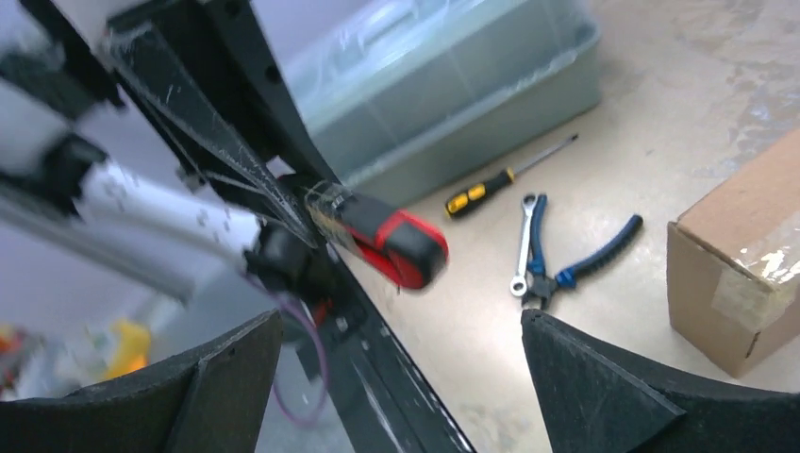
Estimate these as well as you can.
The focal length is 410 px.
Question for the scene: gripper goes 0.51 m ahead in its facing direction — is the yellow-and-black screwdriver still beyond it? Format: JSON Answer: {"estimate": false}
Is the yellow-and-black screwdriver right of the gripper or left of it? Format: JSON Answer: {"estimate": "right"}
What's the distance between the gripper's fingertips and the wrench, in metres? Format: JSON Answer: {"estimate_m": 0.368}
